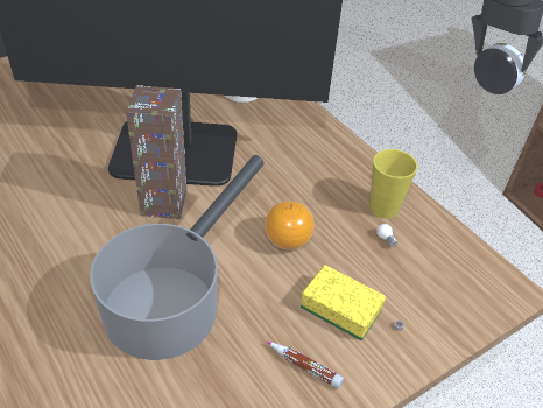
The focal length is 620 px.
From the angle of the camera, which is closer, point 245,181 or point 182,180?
point 245,181

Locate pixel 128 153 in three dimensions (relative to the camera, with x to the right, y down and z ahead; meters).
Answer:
(-0.260, -0.092, 1.122)

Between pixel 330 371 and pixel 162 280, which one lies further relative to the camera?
pixel 162 280

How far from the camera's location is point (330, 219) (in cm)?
104.2

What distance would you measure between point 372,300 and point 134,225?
0.403m

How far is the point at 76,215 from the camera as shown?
101.7cm

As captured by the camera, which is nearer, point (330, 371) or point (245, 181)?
point (330, 371)

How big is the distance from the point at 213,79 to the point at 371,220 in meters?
0.352

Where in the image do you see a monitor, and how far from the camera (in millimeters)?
(173,29), 968 millimeters

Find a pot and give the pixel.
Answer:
(162,281)

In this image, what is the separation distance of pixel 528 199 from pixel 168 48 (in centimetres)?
142.9

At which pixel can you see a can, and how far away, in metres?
[499, 68], 1.098 metres

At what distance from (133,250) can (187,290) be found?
0.100 metres

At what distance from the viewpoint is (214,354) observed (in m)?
0.841

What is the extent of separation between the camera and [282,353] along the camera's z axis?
2.741 ft

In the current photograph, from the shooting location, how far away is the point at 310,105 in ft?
4.182

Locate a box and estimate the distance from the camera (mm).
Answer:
(157, 150), 923 mm

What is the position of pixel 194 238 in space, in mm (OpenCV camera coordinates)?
(-110, 49, 876)

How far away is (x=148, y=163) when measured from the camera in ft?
3.091

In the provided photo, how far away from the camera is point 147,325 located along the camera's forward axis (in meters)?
0.769

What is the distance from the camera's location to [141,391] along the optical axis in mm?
795
